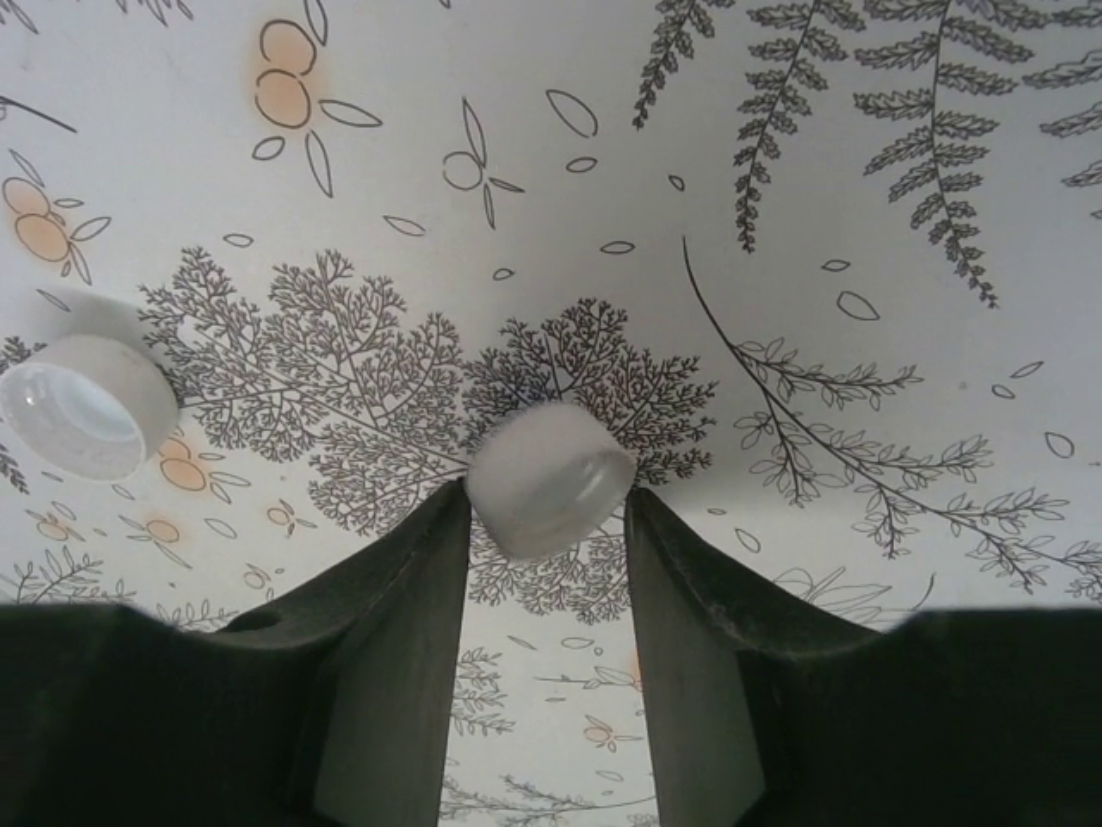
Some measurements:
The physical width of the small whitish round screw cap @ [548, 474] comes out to 3.2cm.
